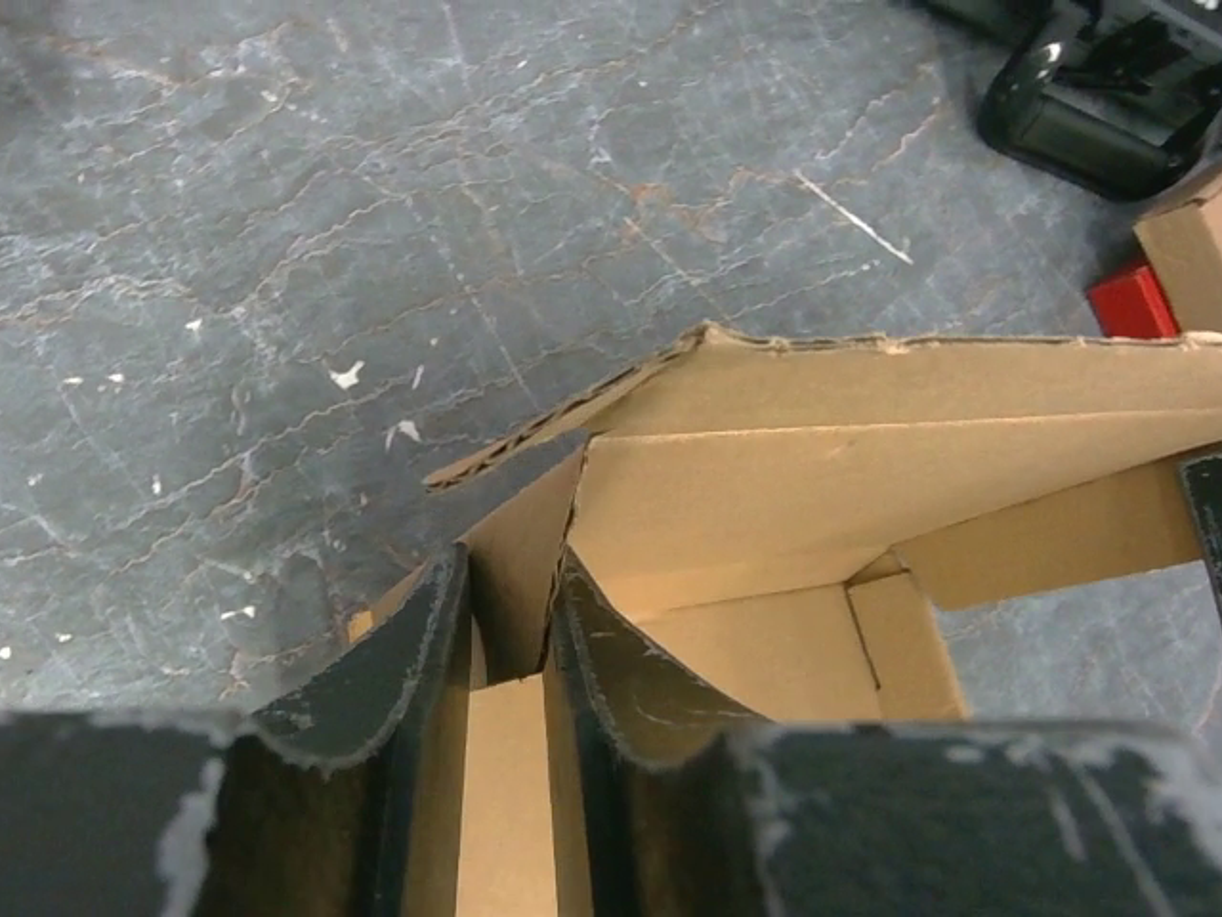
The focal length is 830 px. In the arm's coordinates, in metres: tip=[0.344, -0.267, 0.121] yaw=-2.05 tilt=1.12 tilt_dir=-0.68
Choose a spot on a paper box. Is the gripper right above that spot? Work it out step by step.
Paper box: at (1221, 234)
Going straight down, the gripper lands at: (367, 588)
Error right in the image ≈ 0.363 m
Error up in the image ≈ 0.157 m
Image right, in the arm's axes = (cos(yaw), sin(yaw)) = (cos(-2.05), sin(-2.05)) = (-0.461, -0.887)
Image up, in the arm's axes = (-sin(yaw), cos(yaw)) = (0.887, -0.461)
Move = error right × image right + error up × image up = 0.363 × (-0.461, -0.887) + 0.157 × (0.887, -0.461) = (-0.028, -0.394) m
Goal = tip + move = (0.344, -0.267) + (-0.028, -0.394) = (0.316, -0.661) m
Length of the move = √((-0.028)² + (-0.394)²) = 0.395 m
Lined up (within 0.02 m)? 0.395 ≥ 0.02, so no
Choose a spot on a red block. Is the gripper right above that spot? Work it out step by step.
Red block: at (1125, 297)
Going straight down, the gripper lands at: (367, 588)
Error right in the image ≈ 0.354 m
Error up in the image ≈ 0.140 m
Image right, in the arm's axes = (cos(yaw), sin(yaw)) = (cos(-2.05), sin(-2.05)) = (-0.461, -0.887)
Image up, in the arm's axes = (-sin(yaw), cos(yaw)) = (0.887, -0.461)
Move = error right × image right + error up × image up = 0.354 × (-0.461, -0.887) + 0.140 × (0.887, -0.461) = (-0.039, -0.379) m
Goal = tip + move = (0.344, -0.267) + (-0.039, -0.379) = (0.305, -0.646) m
Length of the move = √((-0.039)² + (-0.379)²) = 0.381 m
Lined up (within 0.02 m)? 0.381 ≥ 0.02, so no
